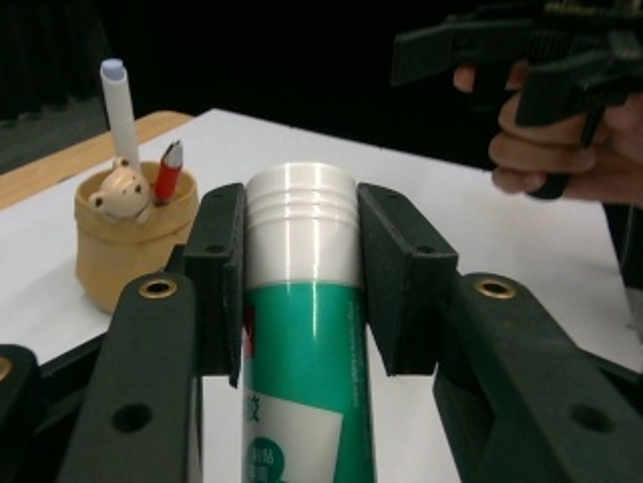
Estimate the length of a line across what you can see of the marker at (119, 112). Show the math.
True size ≈ 5.6 cm
Edge pixels: (111, 58), (128, 163)
Size in the image = √((128 - 111)² + (163 - 58)²) = 106 px
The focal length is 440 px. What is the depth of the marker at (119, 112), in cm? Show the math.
Depth = focal length · true size / size in the image = 440 · 5.6 / 106 = 23.2 cm
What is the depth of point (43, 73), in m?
2.295
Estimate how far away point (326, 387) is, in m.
0.081
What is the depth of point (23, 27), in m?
2.120
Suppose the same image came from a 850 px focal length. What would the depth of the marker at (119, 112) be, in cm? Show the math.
Depth = focal length · true size / size in the image = 850 · 5.6 / 106 = 44.9 cm
